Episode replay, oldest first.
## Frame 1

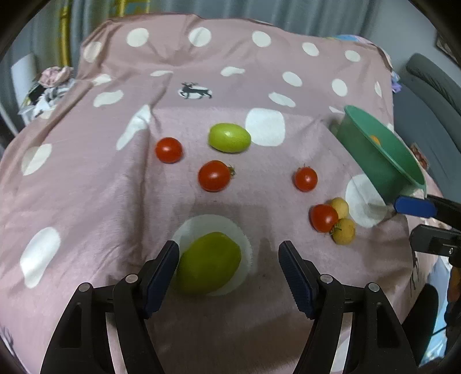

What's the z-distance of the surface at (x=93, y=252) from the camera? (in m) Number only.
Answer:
0.089
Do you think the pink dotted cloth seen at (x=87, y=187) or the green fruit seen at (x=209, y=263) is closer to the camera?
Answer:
green fruit
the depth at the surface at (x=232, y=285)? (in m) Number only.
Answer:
0.123
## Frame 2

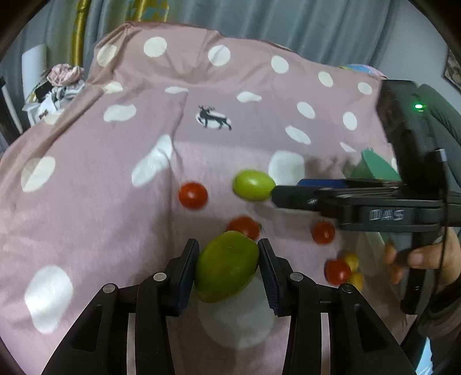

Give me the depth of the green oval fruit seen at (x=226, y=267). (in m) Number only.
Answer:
0.091
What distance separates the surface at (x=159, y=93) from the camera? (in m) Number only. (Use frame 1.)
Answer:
0.264
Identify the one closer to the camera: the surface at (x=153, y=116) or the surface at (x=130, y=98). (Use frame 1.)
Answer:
surface at (x=153, y=116)
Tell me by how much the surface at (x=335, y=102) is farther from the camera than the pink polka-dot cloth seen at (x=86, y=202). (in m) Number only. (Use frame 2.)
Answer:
0.345
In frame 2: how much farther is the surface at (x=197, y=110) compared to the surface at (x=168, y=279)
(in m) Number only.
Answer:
0.253
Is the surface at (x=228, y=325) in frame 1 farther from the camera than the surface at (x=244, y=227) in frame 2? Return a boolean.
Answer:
false
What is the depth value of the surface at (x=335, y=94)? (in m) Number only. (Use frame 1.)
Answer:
0.468
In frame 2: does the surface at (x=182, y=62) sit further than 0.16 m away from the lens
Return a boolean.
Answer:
true
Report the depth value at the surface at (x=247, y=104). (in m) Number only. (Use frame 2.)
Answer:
0.410
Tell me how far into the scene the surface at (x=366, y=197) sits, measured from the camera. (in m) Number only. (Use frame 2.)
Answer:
0.075
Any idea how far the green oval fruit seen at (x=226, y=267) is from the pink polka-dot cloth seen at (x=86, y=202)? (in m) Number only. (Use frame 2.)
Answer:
0.166
